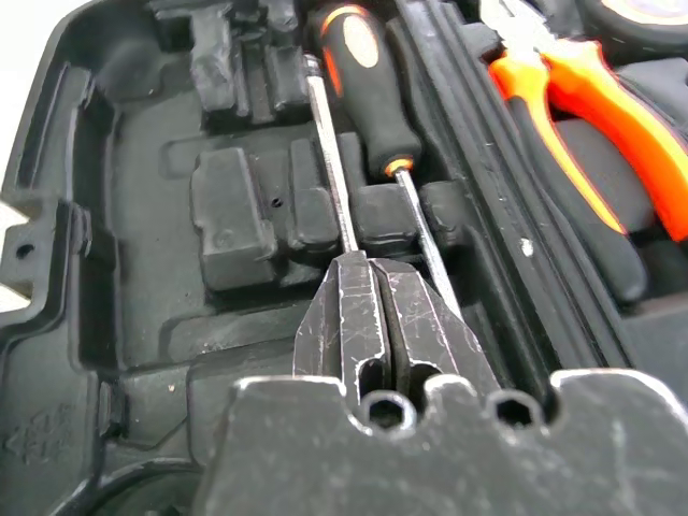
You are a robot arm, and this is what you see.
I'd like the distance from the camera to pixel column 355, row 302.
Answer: 75 mm
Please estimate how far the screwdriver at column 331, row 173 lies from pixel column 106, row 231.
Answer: 78 mm
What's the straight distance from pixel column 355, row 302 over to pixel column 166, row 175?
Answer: 114 mm
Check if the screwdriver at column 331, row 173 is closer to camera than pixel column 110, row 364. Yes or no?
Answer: no
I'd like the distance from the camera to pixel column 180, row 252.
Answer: 143 mm
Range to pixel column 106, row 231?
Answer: 143 mm
